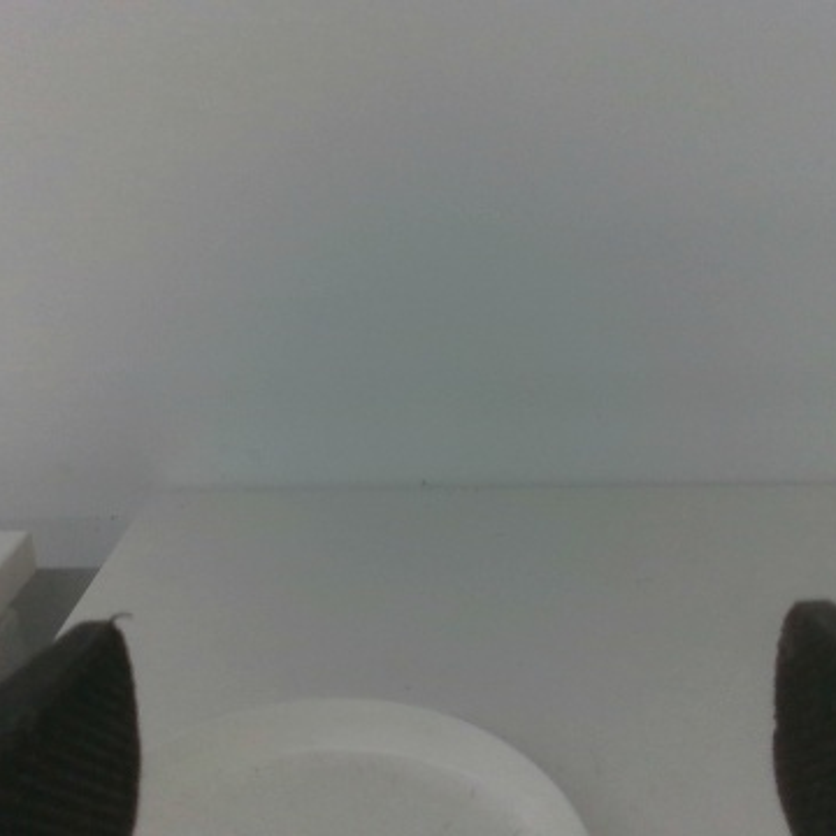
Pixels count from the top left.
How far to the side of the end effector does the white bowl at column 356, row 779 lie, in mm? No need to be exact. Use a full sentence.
Measured sideways from the fingers, the position of the white bowl at column 356, row 779 is 29 mm left.
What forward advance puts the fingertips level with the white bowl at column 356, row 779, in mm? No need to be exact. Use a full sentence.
Moving straight along its axis, the tool tip reaches the level of the white bowl at column 356, row 779 after 232 mm.
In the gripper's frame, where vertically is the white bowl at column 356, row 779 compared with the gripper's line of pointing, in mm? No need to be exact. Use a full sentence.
In the end effector frame, the vertical misalignment between the approach axis and the white bowl at column 356, row 779 is 205 mm down.
